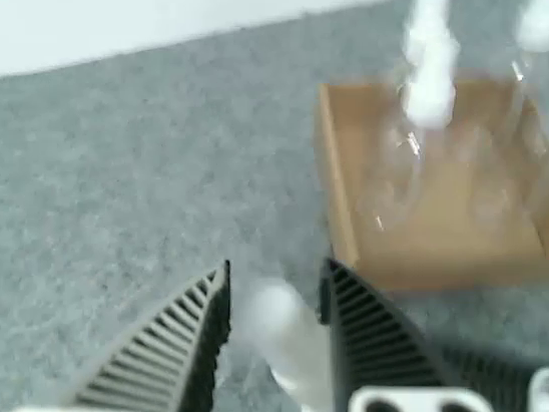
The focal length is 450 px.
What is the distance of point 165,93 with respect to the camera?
0.37m

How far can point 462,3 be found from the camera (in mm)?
418

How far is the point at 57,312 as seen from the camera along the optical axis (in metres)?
0.28

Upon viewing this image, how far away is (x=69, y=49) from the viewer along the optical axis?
0.41 m

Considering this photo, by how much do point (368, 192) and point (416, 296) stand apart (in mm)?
78

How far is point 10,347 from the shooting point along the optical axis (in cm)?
27.4

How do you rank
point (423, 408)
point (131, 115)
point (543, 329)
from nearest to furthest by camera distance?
point (423, 408) < point (543, 329) < point (131, 115)

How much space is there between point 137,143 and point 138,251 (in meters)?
0.09

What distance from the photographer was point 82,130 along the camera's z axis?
352mm

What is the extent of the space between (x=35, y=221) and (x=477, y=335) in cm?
29.2

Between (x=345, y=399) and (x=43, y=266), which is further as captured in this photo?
(x=43, y=266)

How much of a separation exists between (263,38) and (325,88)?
0.11 m

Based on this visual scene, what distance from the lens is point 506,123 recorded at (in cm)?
32.7

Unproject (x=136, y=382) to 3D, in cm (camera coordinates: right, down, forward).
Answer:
(-2.5, 3.2, 8.3)

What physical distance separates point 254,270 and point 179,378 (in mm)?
201

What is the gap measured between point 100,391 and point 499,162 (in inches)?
12.23

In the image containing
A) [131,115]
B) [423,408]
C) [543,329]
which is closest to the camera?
[423,408]

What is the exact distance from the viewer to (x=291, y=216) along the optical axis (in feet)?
0.99

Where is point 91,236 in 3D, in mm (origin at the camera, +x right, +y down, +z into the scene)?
(-122, 20, 304)

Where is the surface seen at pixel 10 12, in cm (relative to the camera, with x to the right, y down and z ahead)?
(-21.5, -15.8, 37.0)

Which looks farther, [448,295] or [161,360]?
[448,295]

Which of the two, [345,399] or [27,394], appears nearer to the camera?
[345,399]

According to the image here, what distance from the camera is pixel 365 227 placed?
299 mm
